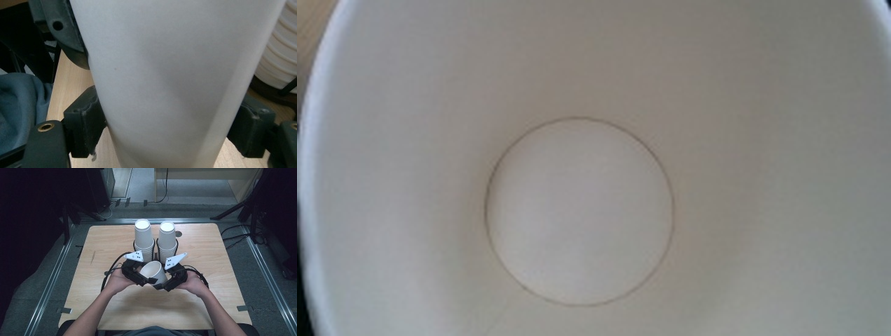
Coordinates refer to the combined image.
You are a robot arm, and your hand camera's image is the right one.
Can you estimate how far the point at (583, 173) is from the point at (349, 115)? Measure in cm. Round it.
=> 7cm
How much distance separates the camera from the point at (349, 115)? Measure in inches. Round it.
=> It's about 3in away.
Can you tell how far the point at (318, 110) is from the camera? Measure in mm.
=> Close to 67mm.
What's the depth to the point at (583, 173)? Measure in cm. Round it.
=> Close to 14cm.
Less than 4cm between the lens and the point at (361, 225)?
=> no
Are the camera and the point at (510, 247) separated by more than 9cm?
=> yes
